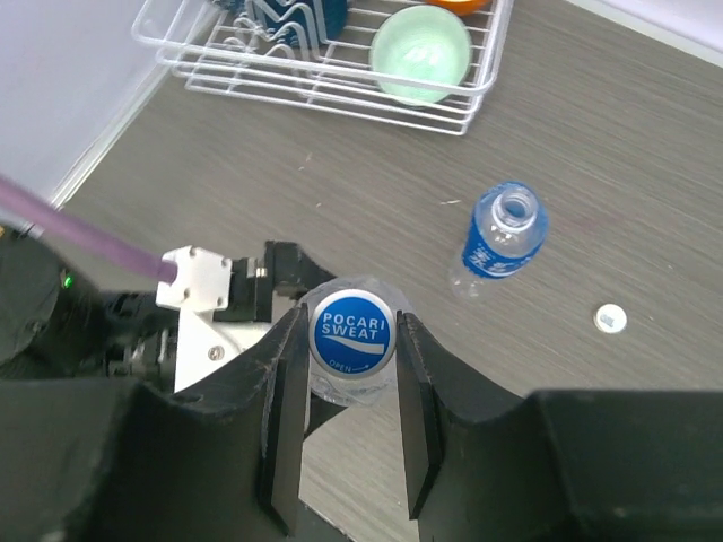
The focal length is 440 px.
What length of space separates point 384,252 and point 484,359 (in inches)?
6.50

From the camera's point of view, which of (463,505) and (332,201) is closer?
(463,505)

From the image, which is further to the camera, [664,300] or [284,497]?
[664,300]

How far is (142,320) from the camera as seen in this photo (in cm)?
20.9

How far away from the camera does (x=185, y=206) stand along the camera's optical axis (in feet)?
1.84

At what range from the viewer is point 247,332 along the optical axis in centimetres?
15.4

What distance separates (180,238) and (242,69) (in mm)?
222

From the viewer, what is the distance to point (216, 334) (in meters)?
0.15

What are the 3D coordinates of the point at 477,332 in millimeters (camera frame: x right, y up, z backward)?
(127, -69, -493)

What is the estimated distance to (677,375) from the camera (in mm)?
463

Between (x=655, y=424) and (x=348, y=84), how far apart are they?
0.59m

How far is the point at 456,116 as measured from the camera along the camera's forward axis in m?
0.55

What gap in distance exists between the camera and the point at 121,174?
0.58 metres

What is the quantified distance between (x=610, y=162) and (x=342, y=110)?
0.33 meters

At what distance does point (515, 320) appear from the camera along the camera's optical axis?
493 mm

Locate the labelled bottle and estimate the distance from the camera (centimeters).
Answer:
(505, 232), 32.6 centimeters

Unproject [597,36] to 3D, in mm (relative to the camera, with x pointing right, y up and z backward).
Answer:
(302, 302, -565)

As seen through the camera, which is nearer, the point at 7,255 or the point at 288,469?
the point at 288,469
